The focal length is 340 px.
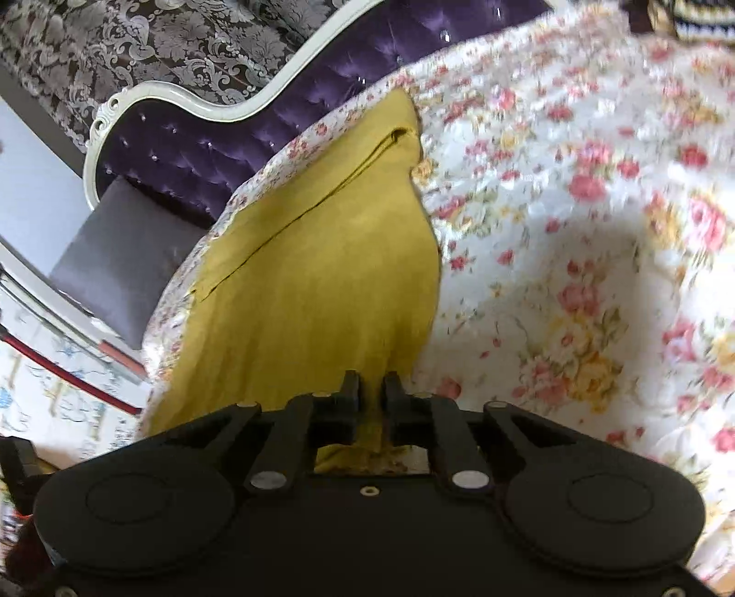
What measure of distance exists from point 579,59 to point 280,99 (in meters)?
0.595

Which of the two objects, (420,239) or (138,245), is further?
(138,245)

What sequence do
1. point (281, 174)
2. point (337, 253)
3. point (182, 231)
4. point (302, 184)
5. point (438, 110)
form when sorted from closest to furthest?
point (337, 253) → point (438, 110) → point (302, 184) → point (281, 174) → point (182, 231)

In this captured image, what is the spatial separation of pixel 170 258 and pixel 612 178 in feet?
2.789

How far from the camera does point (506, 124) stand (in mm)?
244

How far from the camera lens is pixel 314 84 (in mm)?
566

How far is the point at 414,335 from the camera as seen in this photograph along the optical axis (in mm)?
184

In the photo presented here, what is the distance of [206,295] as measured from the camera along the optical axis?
445mm

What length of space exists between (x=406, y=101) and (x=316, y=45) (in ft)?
1.085

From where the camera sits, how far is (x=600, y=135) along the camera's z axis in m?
0.174

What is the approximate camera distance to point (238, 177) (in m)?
0.790

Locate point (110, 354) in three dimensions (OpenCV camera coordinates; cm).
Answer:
(-82.8, 16.9, 84.3)

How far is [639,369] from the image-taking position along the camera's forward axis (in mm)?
113

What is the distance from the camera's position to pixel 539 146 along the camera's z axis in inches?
8.09

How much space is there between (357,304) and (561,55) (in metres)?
0.352

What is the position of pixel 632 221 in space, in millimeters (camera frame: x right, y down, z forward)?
(139, -43, 139)

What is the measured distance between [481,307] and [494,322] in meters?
0.012

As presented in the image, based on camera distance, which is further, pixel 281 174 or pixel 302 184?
pixel 281 174

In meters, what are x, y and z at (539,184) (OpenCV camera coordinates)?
(0.107, -0.074, 0.190)

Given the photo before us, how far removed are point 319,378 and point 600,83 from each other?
325mm

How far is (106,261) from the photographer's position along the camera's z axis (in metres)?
0.641

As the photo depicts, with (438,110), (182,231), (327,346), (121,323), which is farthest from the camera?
(182,231)

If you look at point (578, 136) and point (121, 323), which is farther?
point (121, 323)
